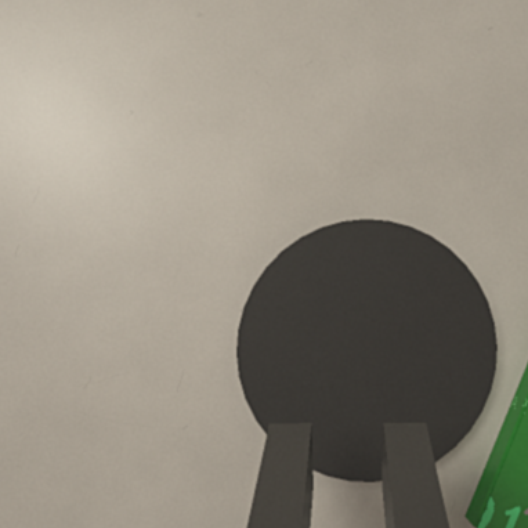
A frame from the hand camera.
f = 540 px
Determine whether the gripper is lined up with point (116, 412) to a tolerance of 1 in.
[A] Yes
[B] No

[B]

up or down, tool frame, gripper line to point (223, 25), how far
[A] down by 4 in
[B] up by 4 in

[B]

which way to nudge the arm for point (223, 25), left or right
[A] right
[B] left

[B]

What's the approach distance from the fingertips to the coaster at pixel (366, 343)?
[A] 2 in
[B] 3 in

[A]

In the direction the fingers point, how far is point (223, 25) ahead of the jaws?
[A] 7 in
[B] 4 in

[B]

